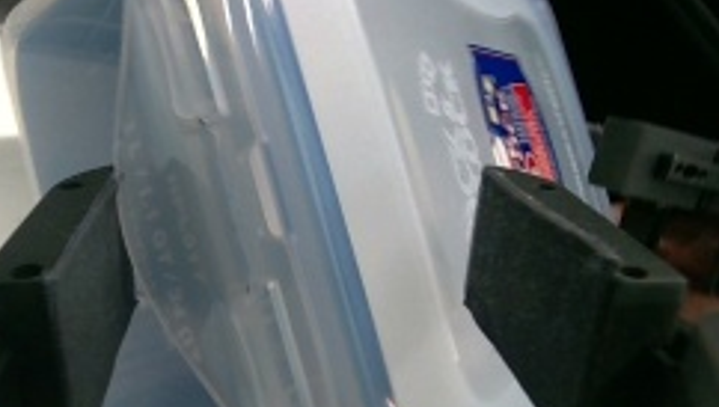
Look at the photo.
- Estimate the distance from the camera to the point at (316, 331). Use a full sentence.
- The depth of the point at (316, 331) is 0.125 m.
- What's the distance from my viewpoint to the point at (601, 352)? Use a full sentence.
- In camera coordinates, the point at (601, 352) has a depth of 0.087 m.
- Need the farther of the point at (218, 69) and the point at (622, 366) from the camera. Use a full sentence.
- Checking the point at (218, 69) against the point at (622, 366), the farther from the camera turns out to be the point at (218, 69).
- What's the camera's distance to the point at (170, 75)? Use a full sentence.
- The photo places the point at (170, 75) at a depth of 0.128 m.
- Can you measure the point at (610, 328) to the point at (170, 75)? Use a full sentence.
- Measured point to point, the point at (610, 328) and the point at (170, 75) are 0.091 m apart.
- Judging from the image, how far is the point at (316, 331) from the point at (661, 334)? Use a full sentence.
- The distance separating the point at (316, 331) and the point at (661, 334) is roughly 0.060 m.
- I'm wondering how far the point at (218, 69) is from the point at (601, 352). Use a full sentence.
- Measured in 3D, the distance from the point at (601, 352) to the point at (218, 69) is 0.081 m.
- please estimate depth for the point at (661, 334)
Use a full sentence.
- The point at (661, 334) appears at a camera distance of 0.087 m.
